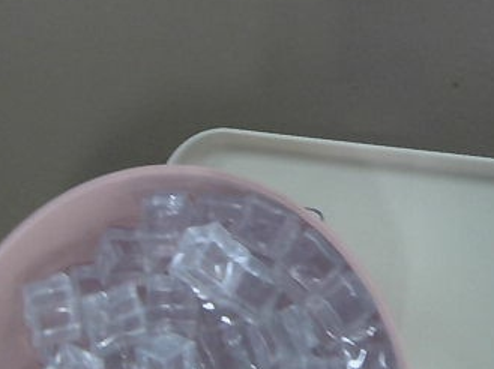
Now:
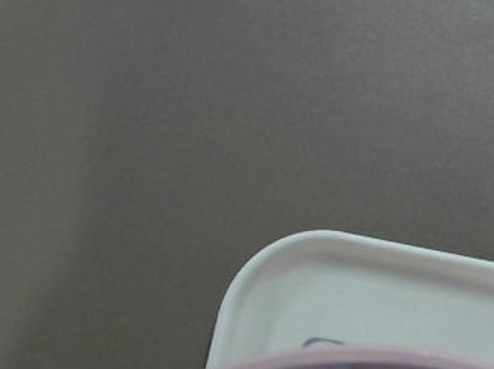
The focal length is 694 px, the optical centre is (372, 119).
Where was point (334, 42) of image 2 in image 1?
[232, 4]
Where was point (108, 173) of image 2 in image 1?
[98, 104]
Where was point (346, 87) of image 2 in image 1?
[240, 34]
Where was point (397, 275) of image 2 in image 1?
[272, 153]
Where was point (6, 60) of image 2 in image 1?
[36, 40]
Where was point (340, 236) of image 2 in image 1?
[232, 130]
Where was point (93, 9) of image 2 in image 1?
[84, 2]
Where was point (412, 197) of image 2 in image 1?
[284, 102]
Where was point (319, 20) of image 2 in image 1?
out of view
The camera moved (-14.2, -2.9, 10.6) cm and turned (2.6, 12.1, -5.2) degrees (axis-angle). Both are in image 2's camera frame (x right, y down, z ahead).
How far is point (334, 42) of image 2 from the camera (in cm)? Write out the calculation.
Match in image 1: (232, 4)
Lens distortion: small
Corrected for the turn = (232, 4) rotated by (-2.6, -12.1, 5.2) degrees = (83, 10)
Shift in x = 83 - 334 = -251 px
Pixels from centre = 83 - 372 = -289 px
Depth = (focal length × move right - pixels from centre × move ahead) / shift = (694 × (-14.2) - (-289) × 10.6) / (-251) = (-9854.8 - (-3063.4)) / (-251) = -6791.4 / (-251) = 27.1 cm
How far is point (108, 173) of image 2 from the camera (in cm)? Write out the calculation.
Match in image 1: (98, 104)
Lens distortion: small
Corrected for the turn = (98, 104) rotated by (-2.6, -12.1, 5.2) degrees = (-88, 101)
Shift in x = -88 - 108 = -196 px
Pixels from centre = -88 - 372 = -460 px
Depth = (focal length × move right - pixels from centre × move ahead) / shift = (694 × (-14.2) - (-460) × 10.6) / (-196) = (-9854.8 - (-4876)) / (-196) = -4978.8 / (-196) = 25.4 cm
